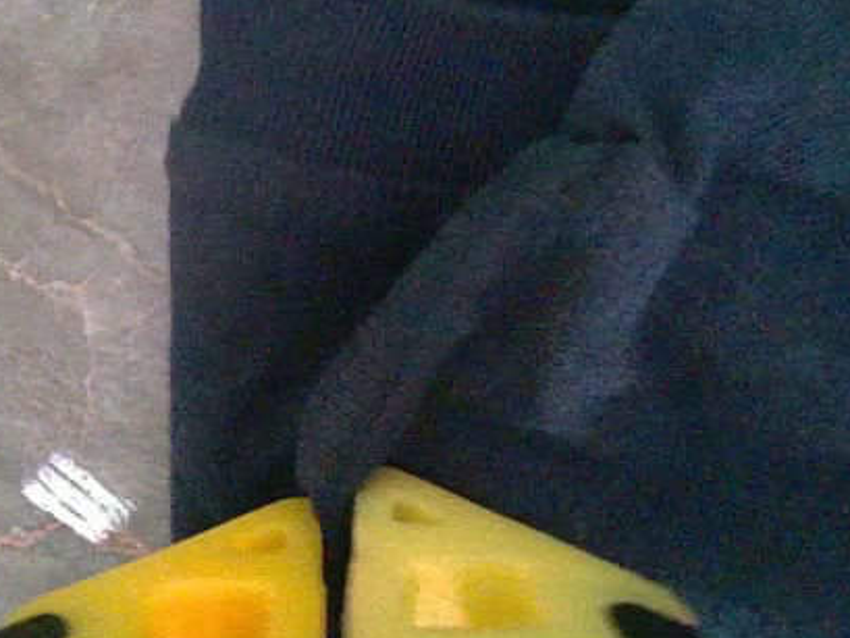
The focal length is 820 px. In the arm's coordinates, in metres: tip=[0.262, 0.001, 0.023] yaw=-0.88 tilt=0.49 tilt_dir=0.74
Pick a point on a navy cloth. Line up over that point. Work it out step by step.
Navy cloth: at (582, 163)
Going straight down, the gripper lands at: (340, 485)
Gap right in the picture ~ 0.031 m
Gap up in the picture ~ 0.042 m
Picture right, in the arm's axes = (cos(yaw), sin(yaw)) = (cos(-0.88), sin(-0.88)) = (0.637, -0.771)
Picture up, in the arm's axes = (-sin(yaw), cos(yaw)) = (0.771, 0.637)
Move = gap right * picture right + gap up * picture up = 0.031 * (0.637, -0.771) + 0.042 * (0.771, 0.637) = (0.052, 0.003) m
New position = tip + move = (0.262, 0.001) + (0.052, 0.003) = (0.314, 0.004) m
Length of the move = sqrt(0.052**2 + 0.003**2) = 0.052 m
Lined up to begin with (within 0.02 m)? 0.052 >= 0.02, so no
